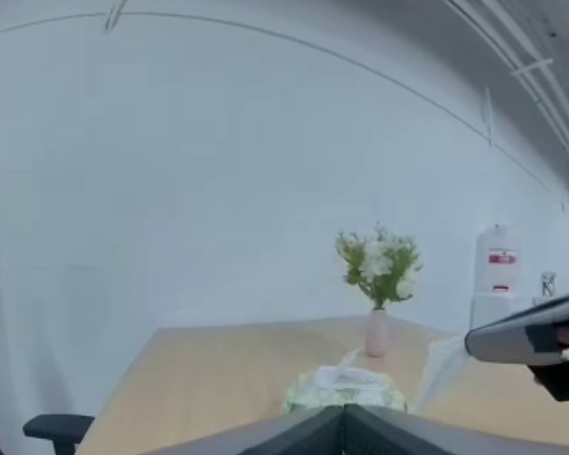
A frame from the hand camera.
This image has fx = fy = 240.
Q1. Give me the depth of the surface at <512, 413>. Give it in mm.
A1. I'd estimate 199 mm.

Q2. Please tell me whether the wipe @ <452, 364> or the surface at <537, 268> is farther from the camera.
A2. The surface at <537, 268> is the more distant one.

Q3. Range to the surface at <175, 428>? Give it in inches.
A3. Its depth is about 10.6 in.

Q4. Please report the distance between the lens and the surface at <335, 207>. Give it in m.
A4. 1.110 m or so.

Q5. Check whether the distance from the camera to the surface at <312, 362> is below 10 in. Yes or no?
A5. no

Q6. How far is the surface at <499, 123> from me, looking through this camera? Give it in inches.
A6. That's 70.3 in.

